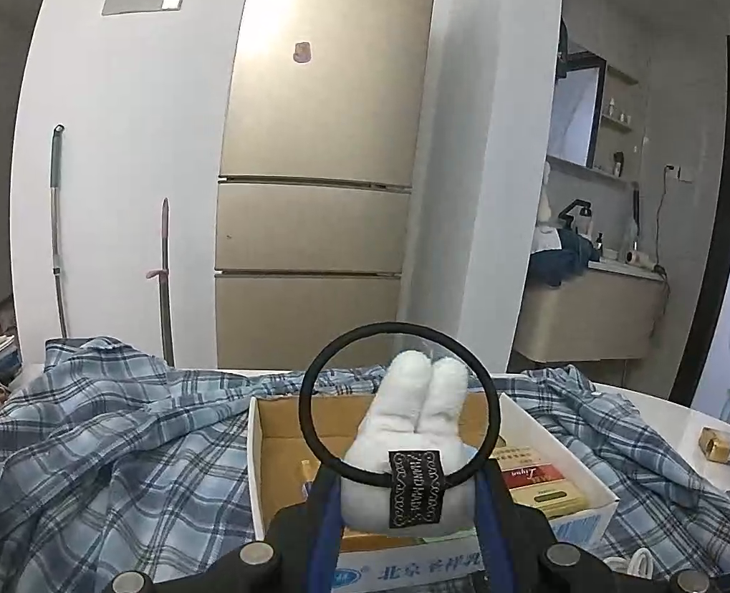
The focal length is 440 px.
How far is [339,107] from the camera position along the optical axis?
43.71 inches

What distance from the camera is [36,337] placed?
1452mm

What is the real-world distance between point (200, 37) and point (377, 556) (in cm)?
174.1

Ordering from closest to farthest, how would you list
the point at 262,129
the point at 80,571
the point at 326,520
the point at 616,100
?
the point at 326,520 < the point at 80,571 < the point at 262,129 < the point at 616,100

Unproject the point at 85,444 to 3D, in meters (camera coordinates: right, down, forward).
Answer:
(-0.229, 0.108, 0.288)

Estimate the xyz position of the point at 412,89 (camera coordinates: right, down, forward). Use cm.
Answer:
(11.9, -58.9, 114.2)

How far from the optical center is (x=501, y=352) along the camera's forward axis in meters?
1.539

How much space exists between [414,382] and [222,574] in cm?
7.9

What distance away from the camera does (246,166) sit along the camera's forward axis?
42.97 inches

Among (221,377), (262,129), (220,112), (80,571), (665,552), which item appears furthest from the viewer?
(220,112)

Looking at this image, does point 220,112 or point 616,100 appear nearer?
point 220,112

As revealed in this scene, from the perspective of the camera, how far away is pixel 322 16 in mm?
1025

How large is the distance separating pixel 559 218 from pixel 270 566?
84.36 inches

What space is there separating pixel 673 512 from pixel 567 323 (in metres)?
1.388

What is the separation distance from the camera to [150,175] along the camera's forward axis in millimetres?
1462

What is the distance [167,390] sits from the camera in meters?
0.432

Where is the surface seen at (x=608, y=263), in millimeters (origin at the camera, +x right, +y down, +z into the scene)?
(985, -159, 1605)

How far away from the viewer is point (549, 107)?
1339mm

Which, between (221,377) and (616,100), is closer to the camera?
(221,377)

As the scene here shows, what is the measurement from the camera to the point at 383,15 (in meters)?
1.061

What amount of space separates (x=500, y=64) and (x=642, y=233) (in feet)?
4.352

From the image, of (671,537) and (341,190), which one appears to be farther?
(341,190)

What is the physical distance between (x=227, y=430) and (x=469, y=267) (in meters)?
1.165
